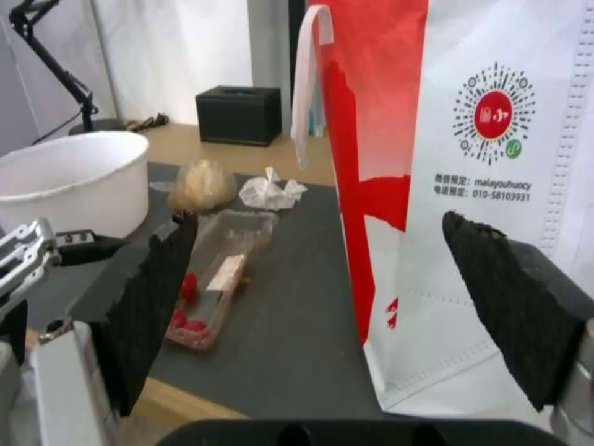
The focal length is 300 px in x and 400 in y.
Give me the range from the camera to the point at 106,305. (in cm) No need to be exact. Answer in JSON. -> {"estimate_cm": 7}
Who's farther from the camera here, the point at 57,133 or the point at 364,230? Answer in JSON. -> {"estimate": "point at 57,133"}
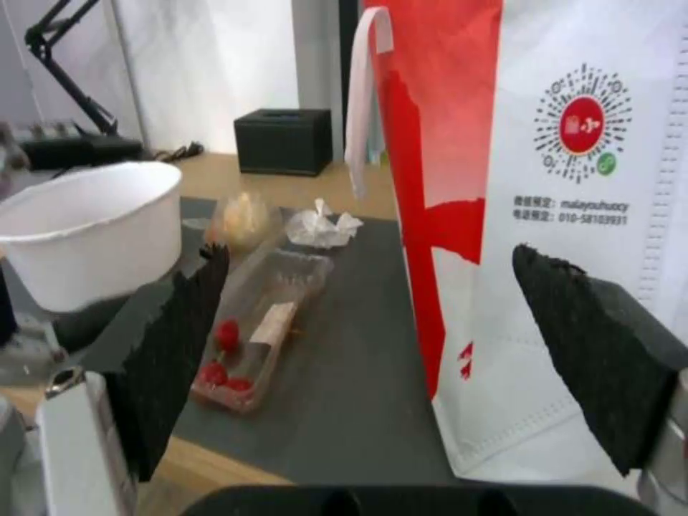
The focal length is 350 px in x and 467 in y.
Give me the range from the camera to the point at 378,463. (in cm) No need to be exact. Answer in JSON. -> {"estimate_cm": 27}
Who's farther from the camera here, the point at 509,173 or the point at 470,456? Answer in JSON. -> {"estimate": "point at 470,456"}
